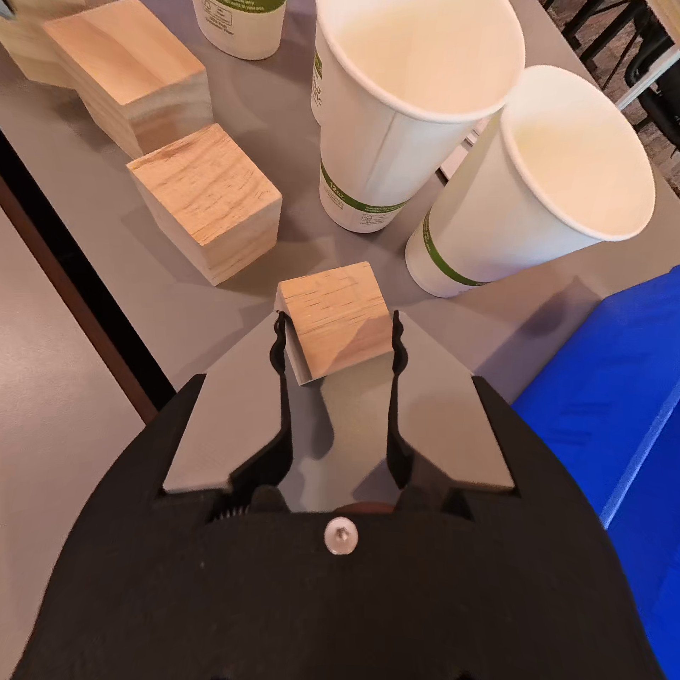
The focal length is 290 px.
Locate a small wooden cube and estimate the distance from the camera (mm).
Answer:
(333, 316), 143 mm

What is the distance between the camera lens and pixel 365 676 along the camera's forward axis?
3.6 centimetres

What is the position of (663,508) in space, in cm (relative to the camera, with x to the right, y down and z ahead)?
(27.3, 14.3, 24.1)

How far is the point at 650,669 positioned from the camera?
40 mm

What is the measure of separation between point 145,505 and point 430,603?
0.180 feet

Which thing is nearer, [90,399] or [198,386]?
[198,386]

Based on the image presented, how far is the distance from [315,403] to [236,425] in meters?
0.11

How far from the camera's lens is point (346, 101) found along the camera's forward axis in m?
0.12

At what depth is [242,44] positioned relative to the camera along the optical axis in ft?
0.69

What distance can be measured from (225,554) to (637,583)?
1.096 ft

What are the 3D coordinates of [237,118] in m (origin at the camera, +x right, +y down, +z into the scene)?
(-0.075, -0.162, 0.209)

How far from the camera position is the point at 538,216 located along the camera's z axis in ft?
0.40

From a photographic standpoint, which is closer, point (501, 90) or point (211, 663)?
point (211, 663)

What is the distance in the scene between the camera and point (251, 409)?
79 millimetres

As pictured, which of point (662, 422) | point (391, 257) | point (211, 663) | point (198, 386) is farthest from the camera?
point (391, 257)

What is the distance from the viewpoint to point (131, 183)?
0.18 m

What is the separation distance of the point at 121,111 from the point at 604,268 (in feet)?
1.33

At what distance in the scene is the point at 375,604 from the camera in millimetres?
42

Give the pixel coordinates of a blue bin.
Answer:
(607, 386)
